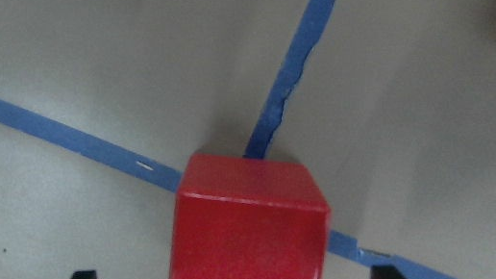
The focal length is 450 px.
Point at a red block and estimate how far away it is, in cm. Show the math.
Position in the image: (250, 236)
Edge pixels: (173, 241), (323, 256)
Apparent size = sqrt((323 - 173)**2 + (256 - 241)**2) = 151 px
Physical size ~ 4.8 cm
Distance = focal length * physical size / apparent size = 450 * 4.8 / 151 = 14.3 cm
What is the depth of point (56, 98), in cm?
19.0
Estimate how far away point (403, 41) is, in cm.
17.4
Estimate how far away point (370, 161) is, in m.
0.184
